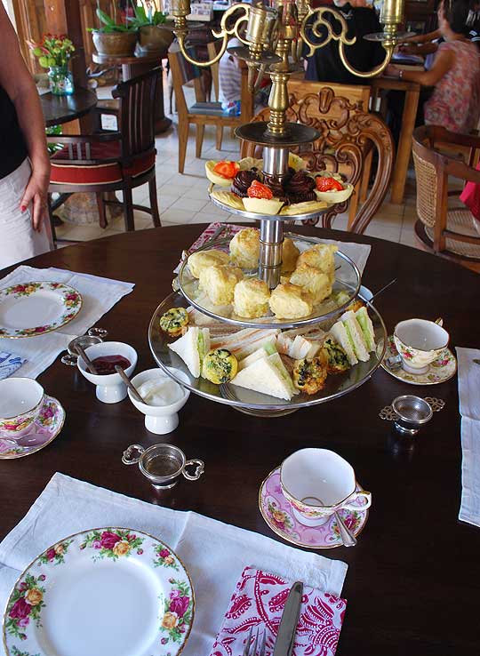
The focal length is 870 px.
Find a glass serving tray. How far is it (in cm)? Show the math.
Position in the image: (250, 396)
Edge pixels: (156, 360), (367, 380)
Apparent size = √((367 - 156)² + (380 - 360)²) = 212 px
Physical size ≈ 35.3 cm
Distance from the camera = focal length × physical size / apparent size = 870 × 35.3 / 212 = 144.9 cm
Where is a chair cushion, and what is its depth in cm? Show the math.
Position in the image: (96, 169)
Edge pixels: (52, 169), (154, 162)
Apparent size = √((154 - 52)² + (169 - 162)²) = 102 px
Physical size ≈ 38.4 cm
Distance from the camera = focal length × physical size / apparent size = 870 × 38.4 / 102 = 327.5 cm
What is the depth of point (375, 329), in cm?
155.8
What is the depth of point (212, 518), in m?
1.32
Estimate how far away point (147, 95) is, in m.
3.28
